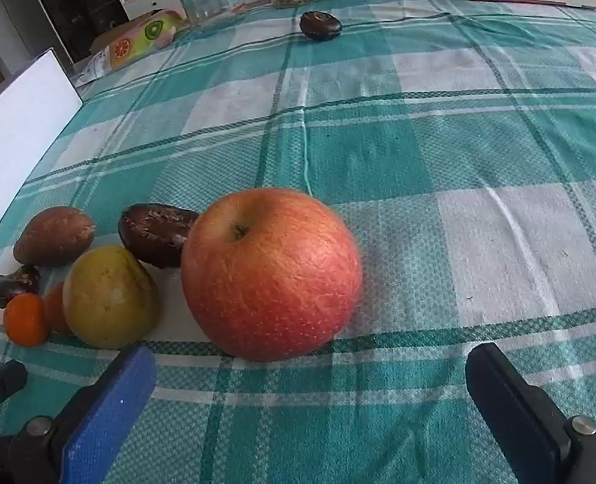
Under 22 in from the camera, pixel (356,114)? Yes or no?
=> Yes.
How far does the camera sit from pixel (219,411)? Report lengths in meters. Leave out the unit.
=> 0.138
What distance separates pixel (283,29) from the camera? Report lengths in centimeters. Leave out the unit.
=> 38.9
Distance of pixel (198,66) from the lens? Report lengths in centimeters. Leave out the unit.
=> 38.1
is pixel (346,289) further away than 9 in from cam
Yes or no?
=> No.
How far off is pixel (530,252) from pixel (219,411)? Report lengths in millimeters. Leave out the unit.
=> 153
